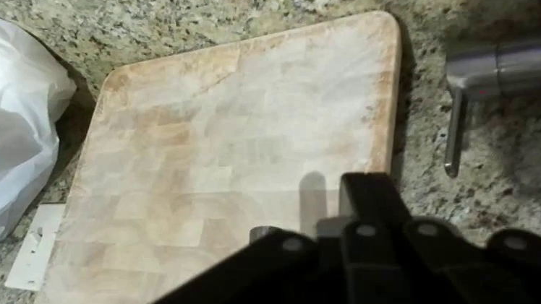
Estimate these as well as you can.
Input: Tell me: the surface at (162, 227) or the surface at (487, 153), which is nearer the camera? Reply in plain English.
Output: That would be the surface at (487, 153).
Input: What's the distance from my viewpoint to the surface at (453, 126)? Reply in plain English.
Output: Close to 39 centimeters.
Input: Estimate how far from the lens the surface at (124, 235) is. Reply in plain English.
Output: Around 53 centimeters.
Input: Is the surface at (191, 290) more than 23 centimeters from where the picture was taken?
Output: no
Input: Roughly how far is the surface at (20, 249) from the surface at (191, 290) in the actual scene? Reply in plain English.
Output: I get 67 centimeters.
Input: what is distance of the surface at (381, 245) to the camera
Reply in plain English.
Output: Estimated at 12 centimeters.
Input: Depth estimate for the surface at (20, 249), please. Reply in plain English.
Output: Roughly 69 centimeters.
